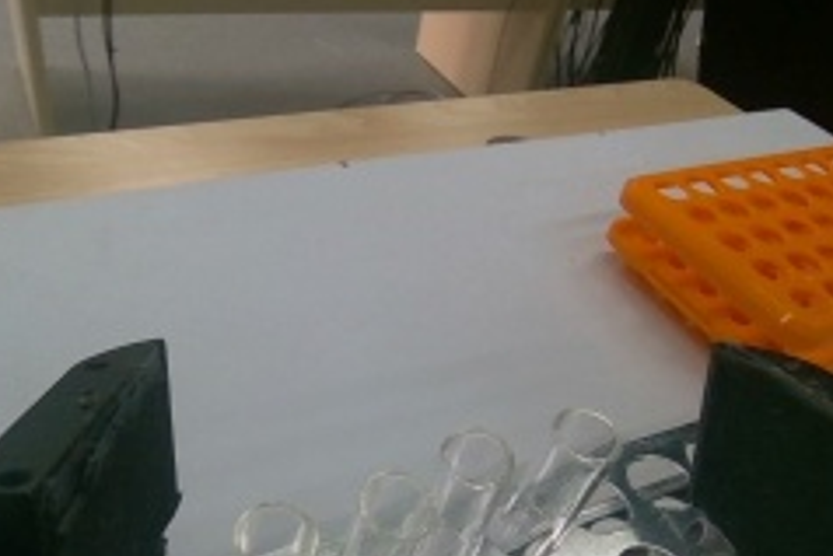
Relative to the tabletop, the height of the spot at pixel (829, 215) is 1.9 inches.
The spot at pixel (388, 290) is 0.0 inches above the tabletop.
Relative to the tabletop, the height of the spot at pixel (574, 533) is 2.8 inches.
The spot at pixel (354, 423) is 0.0 inches above the tabletop.
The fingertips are 5.8 inches off the tabletop.
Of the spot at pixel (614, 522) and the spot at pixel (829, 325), the spot at pixel (829, 325) is lower.
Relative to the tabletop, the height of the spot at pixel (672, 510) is 2.9 inches.
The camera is 8.9 inches above the tabletop.
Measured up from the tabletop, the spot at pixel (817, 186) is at 1.9 inches.
